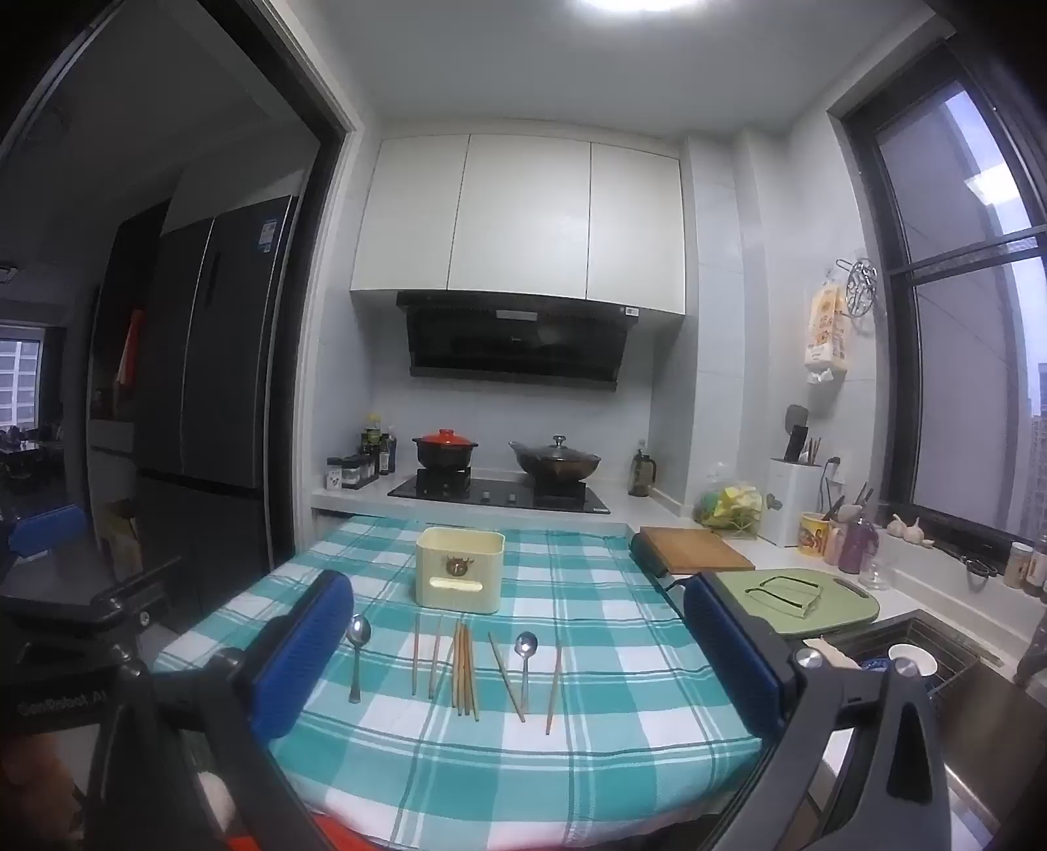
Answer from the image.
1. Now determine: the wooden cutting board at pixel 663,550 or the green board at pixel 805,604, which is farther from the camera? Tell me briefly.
The more distant is the wooden cutting board.
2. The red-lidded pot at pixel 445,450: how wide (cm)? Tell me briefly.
I'd say 20.0 centimetres.
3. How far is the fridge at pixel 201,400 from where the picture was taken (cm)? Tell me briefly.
The camera is 112.6 centimetres from the fridge at pixel 201,400.
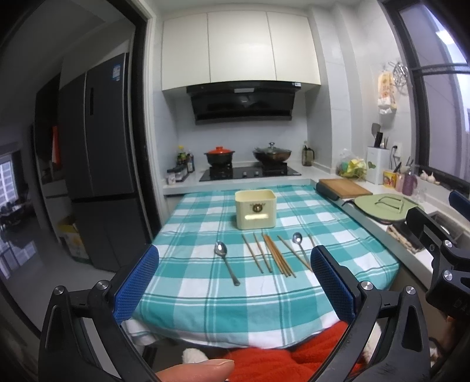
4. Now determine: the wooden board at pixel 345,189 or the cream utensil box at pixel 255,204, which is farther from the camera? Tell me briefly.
The more distant is the wooden board.
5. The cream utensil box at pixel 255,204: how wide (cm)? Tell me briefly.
I'd say 15.4 centimetres.
